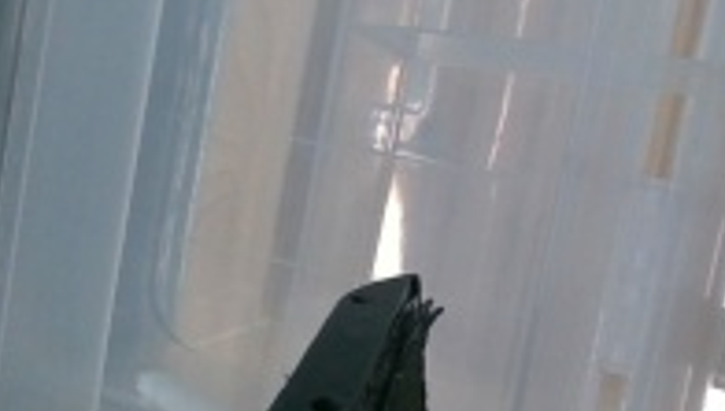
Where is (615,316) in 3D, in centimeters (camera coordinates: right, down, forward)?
(9.6, 4.2, 29.1)

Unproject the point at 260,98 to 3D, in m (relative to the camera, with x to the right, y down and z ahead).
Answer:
(-0.045, -0.049, 0.399)

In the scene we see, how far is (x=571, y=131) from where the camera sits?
30.8 cm

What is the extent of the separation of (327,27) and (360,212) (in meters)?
0.086

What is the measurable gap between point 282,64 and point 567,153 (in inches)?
5.88

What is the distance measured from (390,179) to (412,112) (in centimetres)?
3.0

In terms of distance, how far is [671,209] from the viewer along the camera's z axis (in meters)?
0.285

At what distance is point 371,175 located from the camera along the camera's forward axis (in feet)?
1.174

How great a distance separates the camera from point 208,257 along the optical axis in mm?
408

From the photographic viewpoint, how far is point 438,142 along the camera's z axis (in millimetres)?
340

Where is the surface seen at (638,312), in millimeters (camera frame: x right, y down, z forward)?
(103, 40, 287)

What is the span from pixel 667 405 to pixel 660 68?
0.414 ft

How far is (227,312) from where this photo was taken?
0.397 meters

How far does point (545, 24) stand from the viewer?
1.042 ft

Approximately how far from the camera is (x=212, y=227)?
409 millimetres

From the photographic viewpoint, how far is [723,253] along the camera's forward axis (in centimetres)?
27.3

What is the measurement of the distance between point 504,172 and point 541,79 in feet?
0.128
